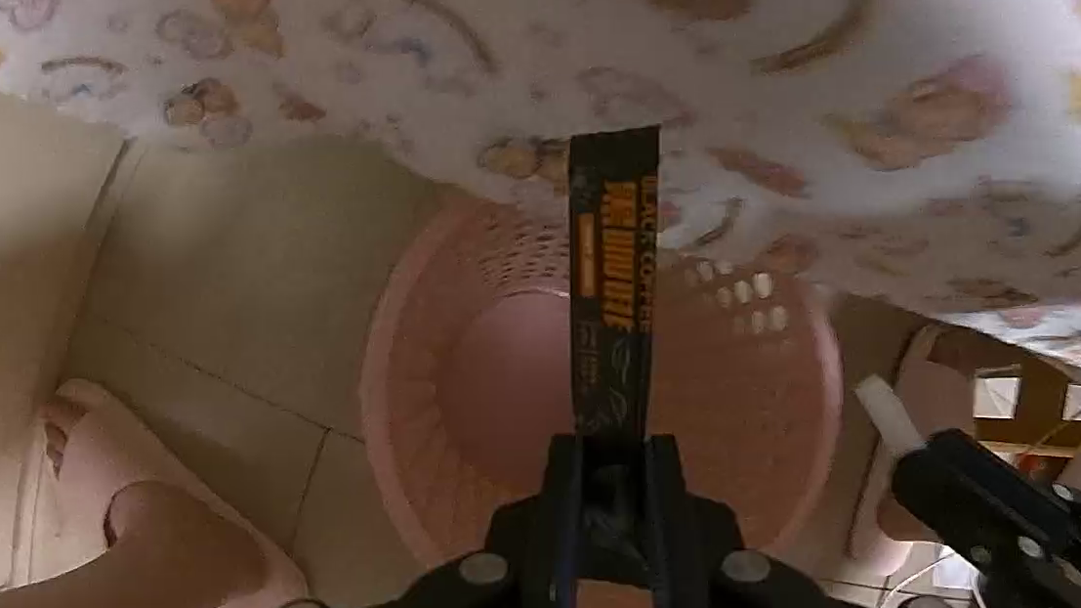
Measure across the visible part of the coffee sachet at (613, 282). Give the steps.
Actual span ~ 1.7 cm
Edge pixels: (570, 282), (654, 282)
Span in the image = 654 - 570 = 84 px
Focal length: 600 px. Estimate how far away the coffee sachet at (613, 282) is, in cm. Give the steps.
Distance = focal length * actual span / span in the image = 600 * 1.7 / 84 = 12.1 cm
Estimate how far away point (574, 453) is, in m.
0.113
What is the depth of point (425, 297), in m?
0.288
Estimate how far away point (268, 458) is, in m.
0.406
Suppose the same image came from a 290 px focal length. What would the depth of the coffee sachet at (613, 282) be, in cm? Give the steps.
Distance = focal length * actual span / span in the image = 290 * 1.7 / 84 = 5.9 cm
